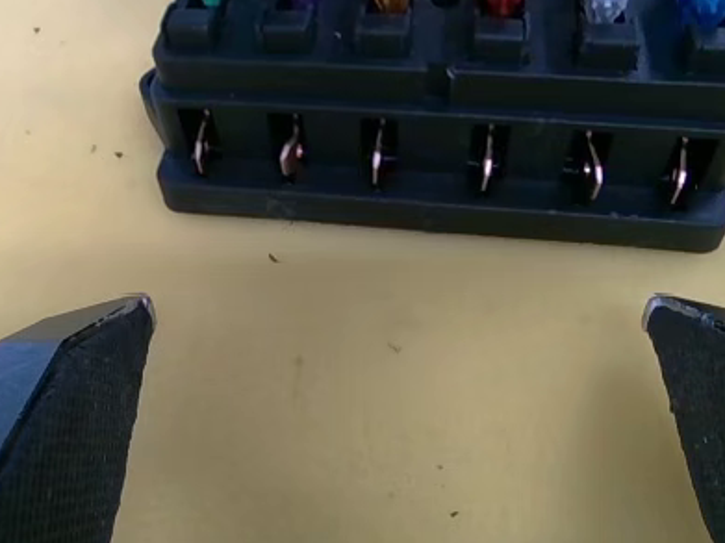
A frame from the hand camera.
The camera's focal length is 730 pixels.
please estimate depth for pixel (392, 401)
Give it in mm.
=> Looks like 110 millimeters.
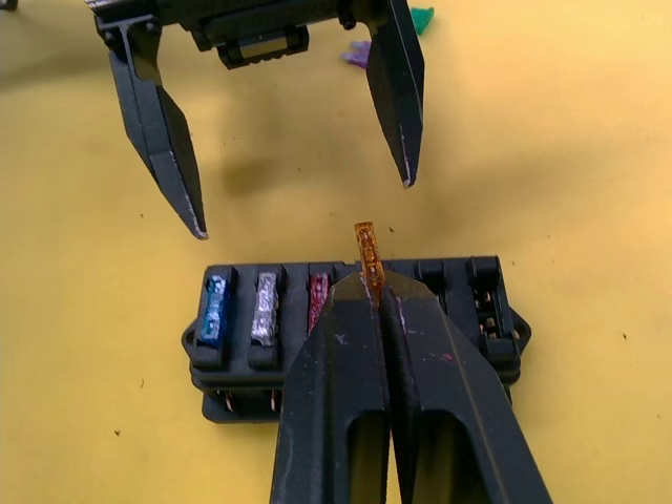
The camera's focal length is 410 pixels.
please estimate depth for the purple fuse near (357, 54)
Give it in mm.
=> Looks like 207 millimeters.
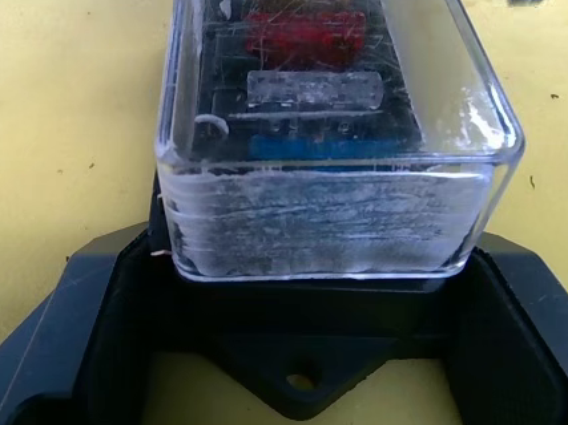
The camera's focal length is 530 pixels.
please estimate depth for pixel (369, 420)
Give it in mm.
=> Looks like 86 millimeters.
